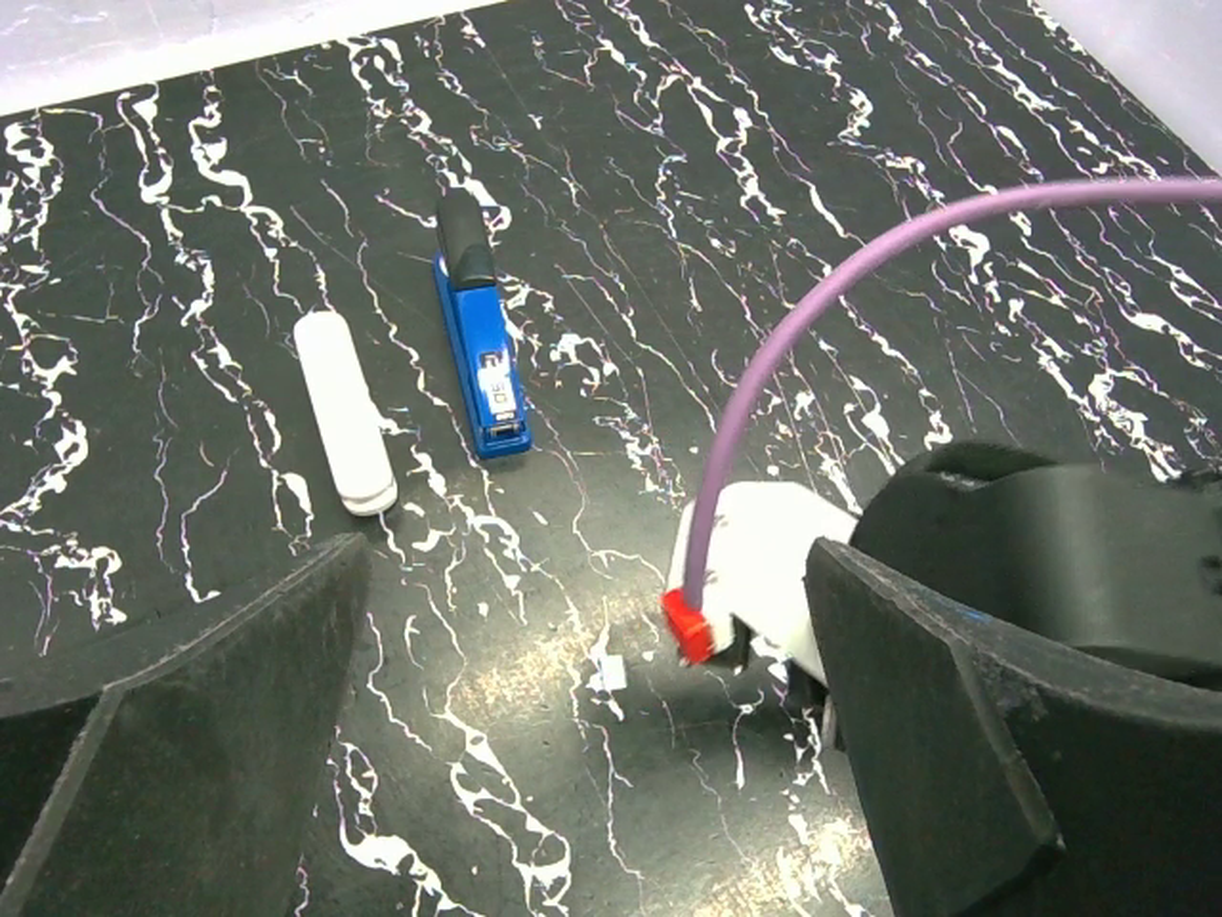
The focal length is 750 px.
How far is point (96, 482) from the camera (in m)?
0.399
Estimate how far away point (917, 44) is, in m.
0.641
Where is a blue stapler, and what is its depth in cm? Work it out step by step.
Pixel: (464, 272)
Opposite edges: (447, 191), (505, 454)
Span in pixels = √((505 - 447)² + (454 - 191)²) = 269 px
Actual span ≈ 16.0 cm
Depth = focal length × actual span / span in pixels = 750 × 16.0 / 269 = 44.6 cm
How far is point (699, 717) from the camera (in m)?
0.386
